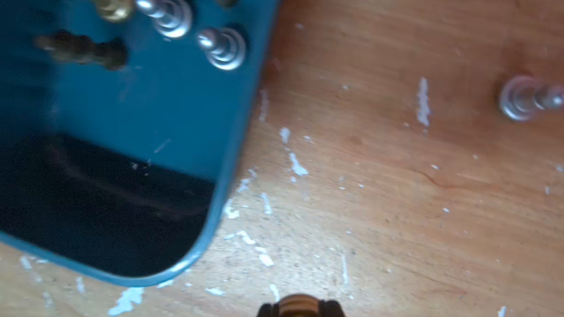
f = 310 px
Sliding the silver pawn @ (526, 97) straight sideways out of the frame, which way is the shorter trip, left or right?
=> Right.
Which side of the image centre has room free of the silver pawn, left or right?
=> Left.
